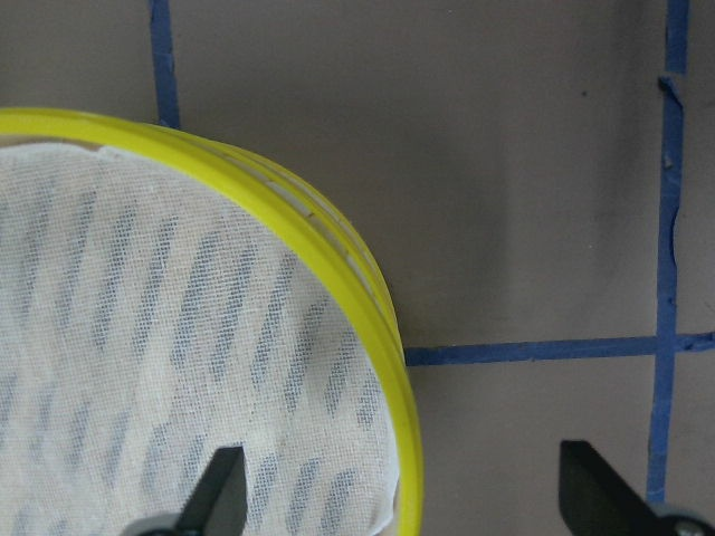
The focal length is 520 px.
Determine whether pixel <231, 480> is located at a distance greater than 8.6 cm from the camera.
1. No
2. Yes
2
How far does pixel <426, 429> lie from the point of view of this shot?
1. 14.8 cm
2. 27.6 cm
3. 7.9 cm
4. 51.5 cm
2
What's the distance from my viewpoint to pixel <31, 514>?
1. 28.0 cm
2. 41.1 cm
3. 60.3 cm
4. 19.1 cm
4
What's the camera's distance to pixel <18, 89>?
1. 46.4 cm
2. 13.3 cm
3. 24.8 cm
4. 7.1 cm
3
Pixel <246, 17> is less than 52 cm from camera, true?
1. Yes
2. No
1
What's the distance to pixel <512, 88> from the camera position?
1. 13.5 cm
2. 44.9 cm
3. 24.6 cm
3
